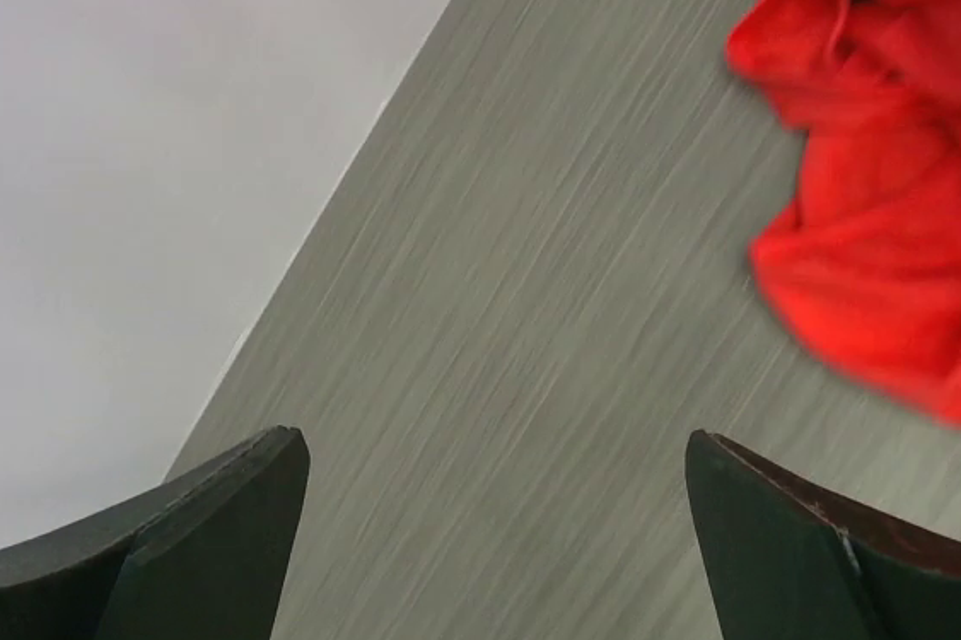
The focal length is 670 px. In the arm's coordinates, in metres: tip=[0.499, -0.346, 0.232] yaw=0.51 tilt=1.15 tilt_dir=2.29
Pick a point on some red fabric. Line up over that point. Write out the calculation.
Red fabric: at (908, 258)
Going straight down, the gripper lands at: (677, 485)
Error right in the picture ≈ 0.110 m
Error up in the picture ≈ 0.093 m
Picture right, in the arm's axes = (cos(yaw), sin(yaw)) = (cos(0.51), sin(0.51)) = (0.873, 0.488)
Picture up, in the arm's axes = (-sin(yaw), cos(yaw)) = (-0.488, 0.873)
Move = error right × picture right + error up × picture up = 0.110 × (0.873, 0.488) + 0.093 × (-0.488, 0.873) = (0.051, 0.135) m
Target = tip + move = (0.499, -0.346) + (0.051, 0.135) = (0.550, -0.211) m
Length of the move = √(0.051² + 0.135²) = 0.144 m
Lined up before moving (within 0.02 m)? 0.144 ≥ 0.02, so no
